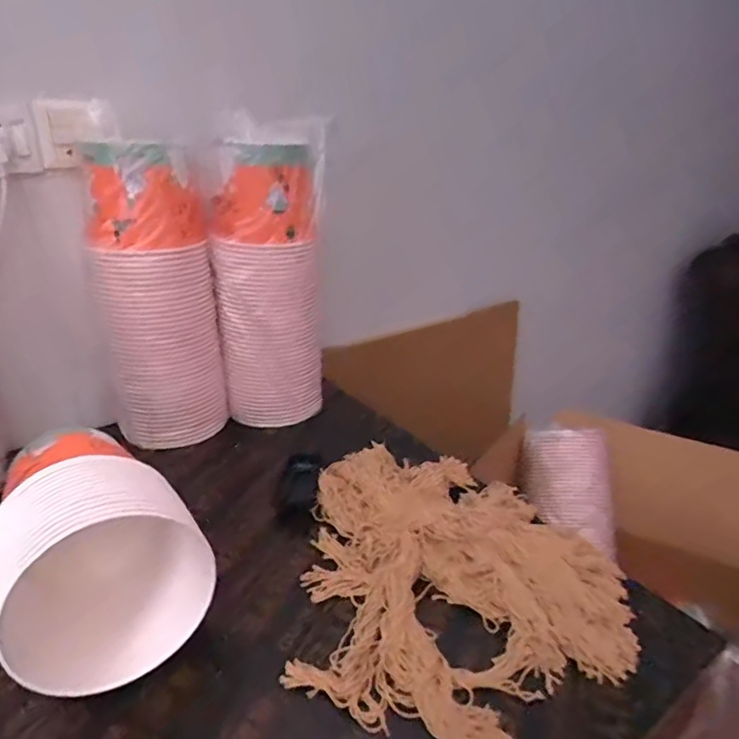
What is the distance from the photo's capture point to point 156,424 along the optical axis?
2.736ft

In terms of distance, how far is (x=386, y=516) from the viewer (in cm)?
62.9

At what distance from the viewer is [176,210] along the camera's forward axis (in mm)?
742

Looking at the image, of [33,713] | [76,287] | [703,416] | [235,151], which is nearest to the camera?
[33,713]

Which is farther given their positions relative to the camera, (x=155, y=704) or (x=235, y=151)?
(x=235, y=151)

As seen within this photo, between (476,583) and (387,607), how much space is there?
0.324ft

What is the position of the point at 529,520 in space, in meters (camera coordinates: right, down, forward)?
(0.196, 0.185, 0.664)

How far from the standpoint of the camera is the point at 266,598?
1.960 feet

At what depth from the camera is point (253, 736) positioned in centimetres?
44.6

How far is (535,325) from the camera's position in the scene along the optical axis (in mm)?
1099

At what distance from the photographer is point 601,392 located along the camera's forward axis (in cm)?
113.7

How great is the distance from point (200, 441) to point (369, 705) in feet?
1.718

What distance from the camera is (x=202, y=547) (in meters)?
0.501

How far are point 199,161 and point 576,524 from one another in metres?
0.983

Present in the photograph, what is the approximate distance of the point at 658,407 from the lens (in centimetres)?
108.3

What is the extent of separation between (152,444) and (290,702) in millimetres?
496

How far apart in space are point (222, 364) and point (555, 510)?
0.752 m

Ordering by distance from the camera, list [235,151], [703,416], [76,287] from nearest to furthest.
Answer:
[235,151] < [76,287] < [703,416]

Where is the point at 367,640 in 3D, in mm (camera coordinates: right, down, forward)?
(-2, 256, 510)

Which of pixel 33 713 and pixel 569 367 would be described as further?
pixel 569 367

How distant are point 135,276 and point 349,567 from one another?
18.53 inches

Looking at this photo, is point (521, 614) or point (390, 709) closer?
point (390, 709)

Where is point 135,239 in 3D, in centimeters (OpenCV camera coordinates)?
(-31.3, -17.4, 72.3)
